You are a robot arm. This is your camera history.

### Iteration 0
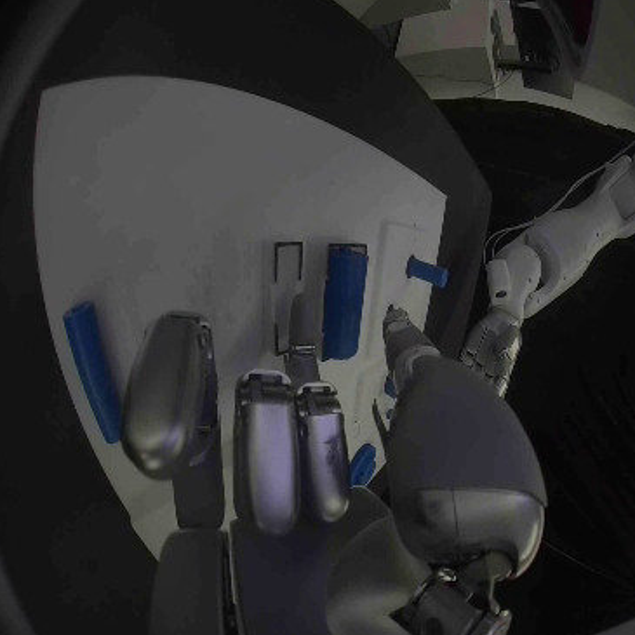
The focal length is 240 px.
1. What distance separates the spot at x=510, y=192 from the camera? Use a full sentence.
The camera is separated from the spot at x=510, y=192 by 89.3cm.

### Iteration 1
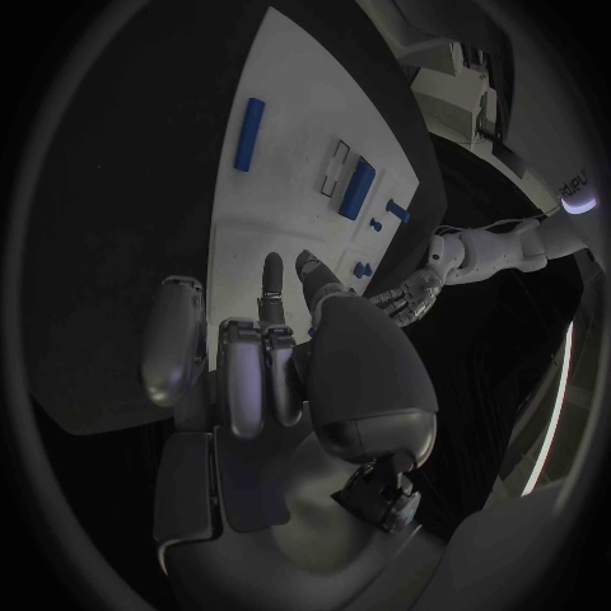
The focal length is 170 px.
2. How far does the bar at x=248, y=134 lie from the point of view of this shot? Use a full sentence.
The bar at x=248, y=134 appears at a camera distance of 10.8cm.
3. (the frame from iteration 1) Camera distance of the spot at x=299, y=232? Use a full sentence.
From the lens, the spot at x=299, y=232 is about 21.5cm away.
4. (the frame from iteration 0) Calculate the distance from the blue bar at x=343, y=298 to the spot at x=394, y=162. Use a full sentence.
The vector from the blue bar at x=343, y=298 to the spot at x=394, y=162 has a length of 12.8cm.

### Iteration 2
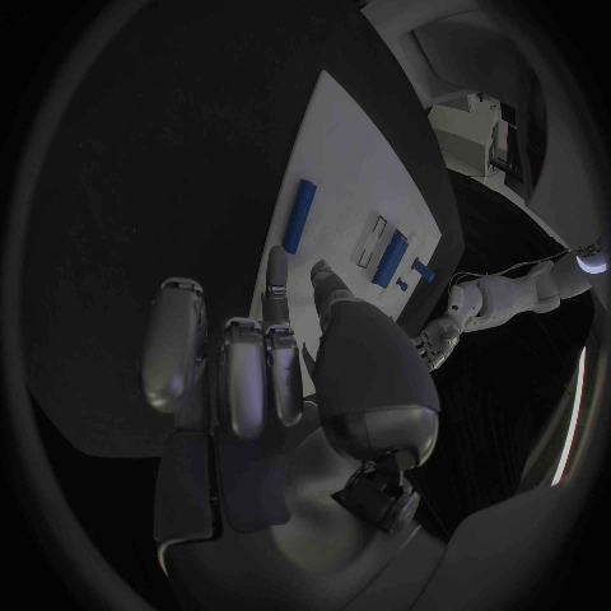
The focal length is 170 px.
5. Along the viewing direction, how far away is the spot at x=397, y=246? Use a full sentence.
The scene depth at the spot at x=397, y=246 is 19.4cm.
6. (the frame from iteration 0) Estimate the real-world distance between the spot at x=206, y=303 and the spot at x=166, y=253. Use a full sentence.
The vector from the spot at x=206, y=303 to the spot at x=166, y=253 has a length of 3.0cm.
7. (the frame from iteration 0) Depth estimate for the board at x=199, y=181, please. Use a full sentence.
Along the camera's viewing axis, the board at x=199, y=181 is 10.2cm out.

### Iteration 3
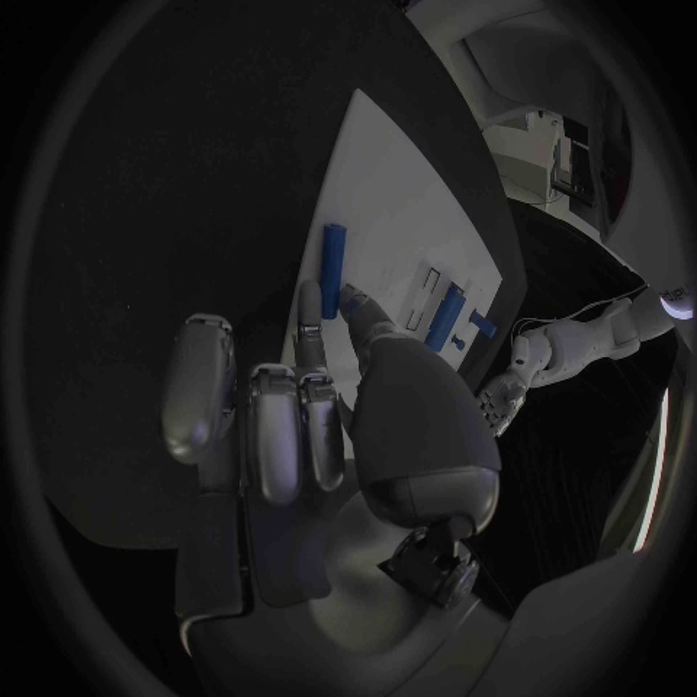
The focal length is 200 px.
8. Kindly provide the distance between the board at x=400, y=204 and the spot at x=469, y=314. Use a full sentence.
The real-world distance between the board at x=400, y=204 and the spot at x=469, y=314 is approximately 21.8cm.
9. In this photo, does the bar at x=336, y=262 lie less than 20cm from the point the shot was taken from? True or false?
True

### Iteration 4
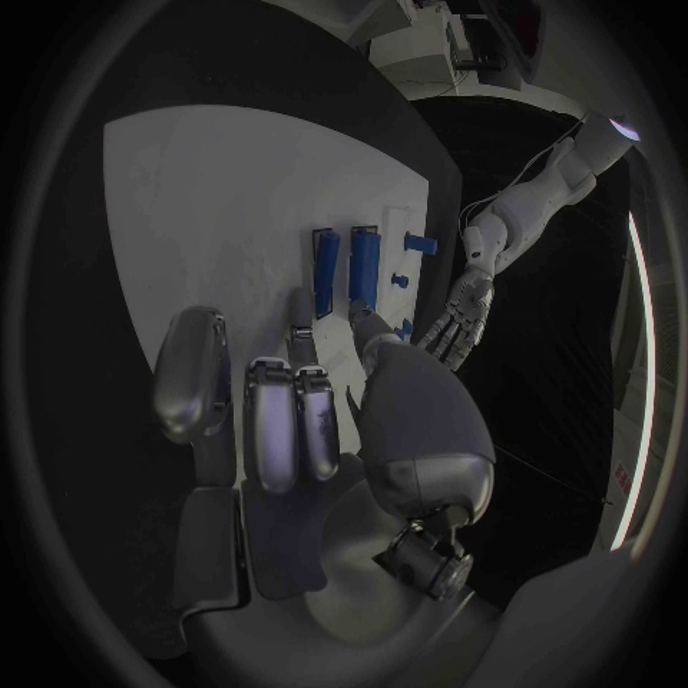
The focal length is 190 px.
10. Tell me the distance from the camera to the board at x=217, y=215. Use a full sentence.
The camera is separated from the board at x=217, y=215 by 8.4cm.
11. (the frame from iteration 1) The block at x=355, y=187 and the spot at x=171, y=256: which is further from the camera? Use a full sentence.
For the block at x=355, y=187 versus the spot at x=171, y=256, the deeper object is the block at x=355, y=187.
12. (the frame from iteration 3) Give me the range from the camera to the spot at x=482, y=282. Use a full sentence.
The camera sees the spot at x=482, y=282 at a depth of 26.6cm.
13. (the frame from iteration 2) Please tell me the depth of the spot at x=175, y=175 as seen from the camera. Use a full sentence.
The spot at x=175, y=175 is at a depth of 8.6cm.
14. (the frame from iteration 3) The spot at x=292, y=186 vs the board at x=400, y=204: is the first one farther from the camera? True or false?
False
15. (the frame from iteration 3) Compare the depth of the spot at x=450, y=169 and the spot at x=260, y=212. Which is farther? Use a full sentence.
Of the spot at x=450, y=169 and the spot at x=260, y=212, the more distant from the viewpoint is the spot at x=450, y=169.
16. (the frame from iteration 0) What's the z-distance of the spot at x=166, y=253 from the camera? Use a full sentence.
From the lens, the spot at x=166, y=253 is about 9.9cm away.
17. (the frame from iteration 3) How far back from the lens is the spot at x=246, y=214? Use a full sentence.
The spot at x=246, y=214 is at a depth of 9.2cm.
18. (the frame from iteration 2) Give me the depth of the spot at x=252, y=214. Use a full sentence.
Looking through the camera, the spot at x=252, y=214 is about 12.8cm away.
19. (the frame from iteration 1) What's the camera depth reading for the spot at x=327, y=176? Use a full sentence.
From where the picture was taken, the spot at x=327, y=176 is about 17.8cm away.
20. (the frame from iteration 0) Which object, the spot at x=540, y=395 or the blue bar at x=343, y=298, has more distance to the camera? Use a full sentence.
Of the spot at x=540, y=395 and the blue bar at x=343, y=298, the one with the larger depth is the spot at x=540, y=395.
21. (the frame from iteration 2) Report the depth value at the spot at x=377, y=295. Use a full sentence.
The spot at x=377, y=295 sits 28.3cm from the camera.
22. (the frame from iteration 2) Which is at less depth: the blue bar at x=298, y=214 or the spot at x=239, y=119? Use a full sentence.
Comparing how far the blue bar at x=298, y=214 and the spot at x=239, y=119 are from the camera, the nearer is the spot at x=239, y=119.
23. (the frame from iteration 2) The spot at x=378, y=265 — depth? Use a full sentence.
The image puts the spot at x=378, y=265 at a depth of 21.5cm.
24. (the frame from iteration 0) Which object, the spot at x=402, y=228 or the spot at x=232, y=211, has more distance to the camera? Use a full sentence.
Between the spot at x=402, y=228 and the spot at x=232, y=211, the more distant from the lens is the spot at x=402, y=228.
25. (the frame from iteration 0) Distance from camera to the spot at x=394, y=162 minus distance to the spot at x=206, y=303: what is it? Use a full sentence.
Relative to the camera, the spot at x=394, y=162 is deeper than the spot at x=206, y=303 by 7.7cm.
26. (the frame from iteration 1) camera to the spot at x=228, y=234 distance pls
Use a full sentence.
Relative to the camera, the spot at x=228, y=234 sits at a depth of 15.3cm.
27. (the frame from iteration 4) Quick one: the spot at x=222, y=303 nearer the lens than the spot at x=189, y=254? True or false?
False
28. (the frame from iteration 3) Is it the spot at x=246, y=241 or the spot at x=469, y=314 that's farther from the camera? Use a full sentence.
Between the spot at x=246, y=241 and the spot at x=469, y=314, the object deeper in the scene is the spot at x=469, y=314.
